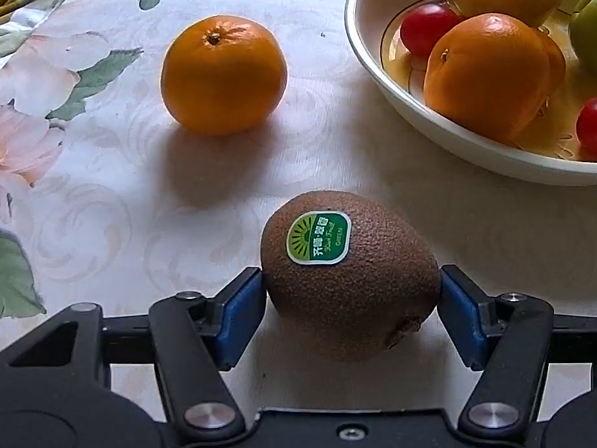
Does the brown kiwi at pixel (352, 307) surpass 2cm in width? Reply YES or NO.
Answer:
YES.
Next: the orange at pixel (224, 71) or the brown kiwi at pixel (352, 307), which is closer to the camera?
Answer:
The brown kiwi.
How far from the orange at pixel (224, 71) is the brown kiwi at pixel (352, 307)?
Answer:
117mm.
